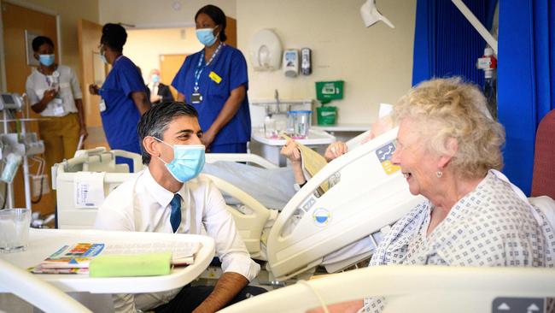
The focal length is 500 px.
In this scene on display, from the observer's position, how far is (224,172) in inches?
97.4

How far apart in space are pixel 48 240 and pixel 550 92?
1621 millimetres

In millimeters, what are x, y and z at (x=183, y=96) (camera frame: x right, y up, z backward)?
(-647, 413, -3398)

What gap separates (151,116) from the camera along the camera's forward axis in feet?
5.54

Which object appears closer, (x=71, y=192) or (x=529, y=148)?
(x=529, y=148)

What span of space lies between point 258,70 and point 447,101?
411 centimetres

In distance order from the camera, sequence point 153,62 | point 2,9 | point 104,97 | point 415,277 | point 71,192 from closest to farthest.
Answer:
point 415,277 < point 71,192 < point 104,97 < point 2,9 < point 153,62

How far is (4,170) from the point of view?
338cm

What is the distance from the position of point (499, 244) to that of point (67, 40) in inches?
215

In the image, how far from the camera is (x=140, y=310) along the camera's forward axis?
5.02ft

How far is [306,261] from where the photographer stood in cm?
212

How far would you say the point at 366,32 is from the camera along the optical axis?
4.94 m

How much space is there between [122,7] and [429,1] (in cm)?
413

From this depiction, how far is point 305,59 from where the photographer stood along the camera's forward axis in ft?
16.3

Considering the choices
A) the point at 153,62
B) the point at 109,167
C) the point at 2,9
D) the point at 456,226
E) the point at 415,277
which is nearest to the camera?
the point at 415,277

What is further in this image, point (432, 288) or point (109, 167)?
point (109, 167)

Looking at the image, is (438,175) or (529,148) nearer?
(438,175)

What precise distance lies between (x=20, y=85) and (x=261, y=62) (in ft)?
7.46

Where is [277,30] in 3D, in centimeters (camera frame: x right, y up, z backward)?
(0, 129, -507)

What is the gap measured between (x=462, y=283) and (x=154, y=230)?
1060mm

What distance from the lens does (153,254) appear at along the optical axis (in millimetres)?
1057

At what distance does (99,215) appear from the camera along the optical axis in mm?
1500

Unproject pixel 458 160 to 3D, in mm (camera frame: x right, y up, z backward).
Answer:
(414, -9, -1136)
